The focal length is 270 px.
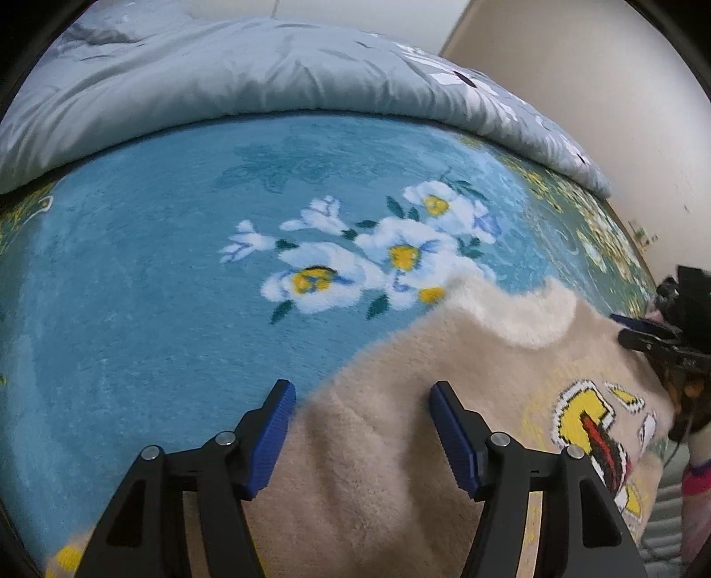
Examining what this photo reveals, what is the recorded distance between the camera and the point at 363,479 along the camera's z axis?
94mm

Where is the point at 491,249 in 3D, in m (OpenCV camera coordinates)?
(0.119, -0.055, 0.220)

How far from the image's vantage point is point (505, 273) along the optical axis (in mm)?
212

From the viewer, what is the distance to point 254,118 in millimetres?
213

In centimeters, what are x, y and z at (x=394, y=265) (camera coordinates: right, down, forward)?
(2.4, -2.9, 17.8)

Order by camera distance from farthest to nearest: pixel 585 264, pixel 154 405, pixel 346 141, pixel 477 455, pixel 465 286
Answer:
pixel 585 264, pixel 346 141, pixel 465 286, pixel 154 405, pixel 477 455

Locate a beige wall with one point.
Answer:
[600,89]

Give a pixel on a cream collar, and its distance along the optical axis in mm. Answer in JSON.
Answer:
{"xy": [529, 320], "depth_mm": 159}

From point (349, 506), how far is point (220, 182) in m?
0.21

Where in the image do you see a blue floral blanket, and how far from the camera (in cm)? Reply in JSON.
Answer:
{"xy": [156, 276], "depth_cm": 12.4}

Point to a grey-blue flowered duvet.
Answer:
(267, 76)

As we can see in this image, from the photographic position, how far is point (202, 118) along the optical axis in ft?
0.61

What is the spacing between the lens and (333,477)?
9.5 centimetres

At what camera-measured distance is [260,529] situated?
0.08m

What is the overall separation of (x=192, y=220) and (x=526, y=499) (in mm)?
210

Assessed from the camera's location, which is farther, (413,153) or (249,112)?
(413,153)

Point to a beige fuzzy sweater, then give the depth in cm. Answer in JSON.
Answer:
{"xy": [423, 391], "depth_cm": 11.7}

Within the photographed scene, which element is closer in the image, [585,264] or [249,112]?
[249,112]

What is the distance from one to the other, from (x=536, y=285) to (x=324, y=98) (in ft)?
0.96

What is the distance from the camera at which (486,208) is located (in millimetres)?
250

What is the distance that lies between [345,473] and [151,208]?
201 millimetres

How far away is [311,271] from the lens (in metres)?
0.16
